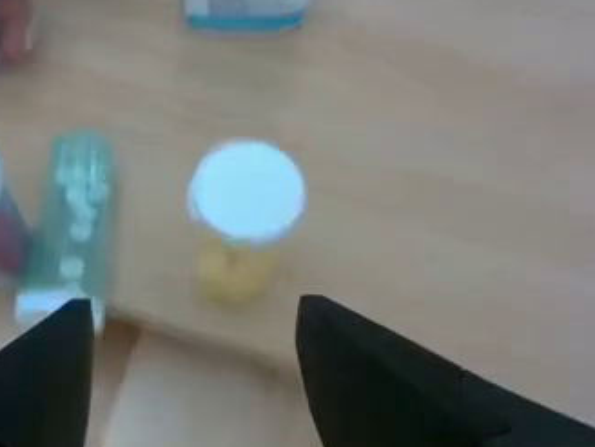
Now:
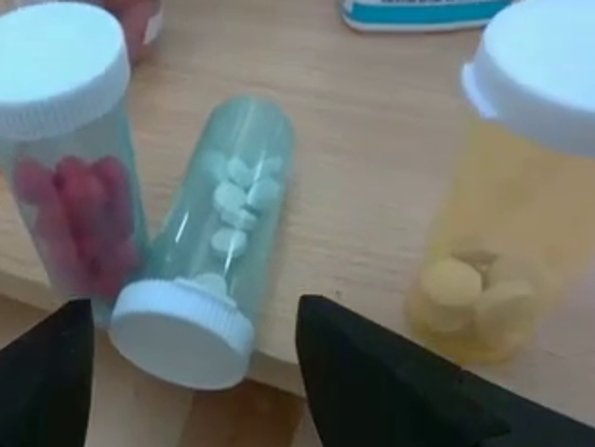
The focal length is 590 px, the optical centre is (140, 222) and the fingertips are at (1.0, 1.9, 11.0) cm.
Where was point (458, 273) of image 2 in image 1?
[216, 259]
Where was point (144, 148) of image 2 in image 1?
[26, 141]
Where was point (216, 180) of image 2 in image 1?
[66, 188]
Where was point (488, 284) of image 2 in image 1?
[232, 263]
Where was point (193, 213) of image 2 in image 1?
[56, 216]
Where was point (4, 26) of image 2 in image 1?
out of view
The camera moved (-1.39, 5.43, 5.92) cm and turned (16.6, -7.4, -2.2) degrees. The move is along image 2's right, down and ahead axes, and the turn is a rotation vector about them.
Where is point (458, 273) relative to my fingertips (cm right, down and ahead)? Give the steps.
Match in image 1: (216, 259)
Lens distortion: small
Without the rotation = (216, 259) rotated by (-16.6, 7.4, 2.2) degrees = (298, 447)
Disparity in y = 447 - 273 = 174 px
Pixels from centre = 447 - 222 = 225 px
Depth = (focal length * move down - pixels from centre * move ahead) / disparity = (590 * 5.43 - 225 * 5.92) / 174 = (3203.7 - 1332) / 174 = 1871.7 / 174 = 10.8 cm
Right of the camera = (x - centre x) * depth / focal length = (458 - 140) * 10.8 / 590 = 5.8 cm
Down from the camera = (y - centre y) * depth / focal length = (273 - 222) * 10.8 / 590 = 0.9 cm
From the fingertips = (right, down, depth) - fingertips = (5.8, 0.9, 10.8) - (1.0, 1.9, 11.0) = (4.8, -1.0, -0.2) cm
Would the fingertips close on that exact spot? maybe
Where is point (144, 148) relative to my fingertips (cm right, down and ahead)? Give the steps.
Match in image 1: (26, 141)
Lens distortion: small
Without the rotation = (26, 141) rotated by (-16.6, 7.4, 2.2) degrees = (104, 310)
Disparity in y = 310 - 148 = 162 px
Pixels from centre = 310 - 222 = 88 px
Depth = (focal length * move down - pixels from centre * move ahead) / disparity = (590 * 5.43 - 88 * 5.92) / 162 = (3203.7 - 520.96) / 162 = 2682.74 / 162 = 16.6 cm
Right of the camera = (x - centre x) * depth / focal length = (144 - 140) * 16.6 / 590 = 0.1 cm
Down from the camera = (y - centre y) * depth / focal length = (148 - 222) * 16.6 / 590 = -2.1 cm
From the fingertips = (right, down, depth) - fingertips = (0.1, -2.1, 16.6) - (1.0, 1.9, 11.0) = (-0.9, -4.0, 5.6) cm
Would the fingertips close on that exact spot? no
